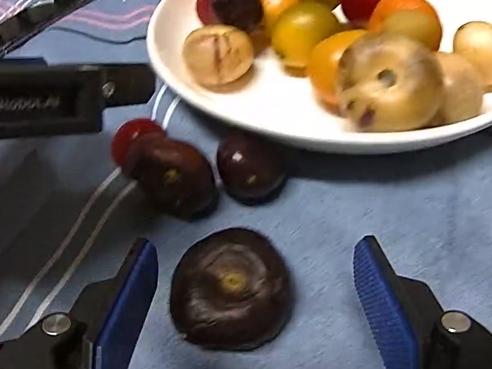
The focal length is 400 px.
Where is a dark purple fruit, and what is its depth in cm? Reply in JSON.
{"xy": [172, 172], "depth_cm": 15.5}
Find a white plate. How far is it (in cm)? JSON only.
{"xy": [276, 105], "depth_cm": 21.4}
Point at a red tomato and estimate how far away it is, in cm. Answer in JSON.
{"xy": [125, 134], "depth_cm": 18.8}
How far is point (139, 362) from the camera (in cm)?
13.1
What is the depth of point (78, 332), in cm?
7.2
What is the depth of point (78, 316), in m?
0.08
